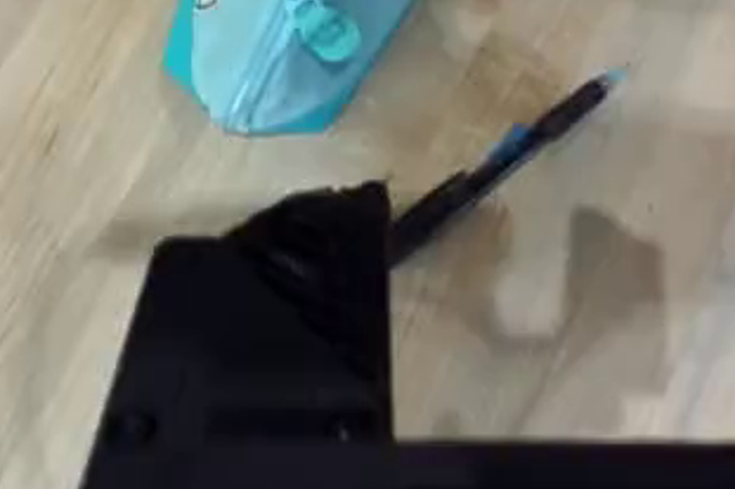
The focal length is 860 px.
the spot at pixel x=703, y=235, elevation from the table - 0.0 centimeters
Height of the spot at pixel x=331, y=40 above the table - 7.8 centimeters
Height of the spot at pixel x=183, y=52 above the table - 2.6 centimeters
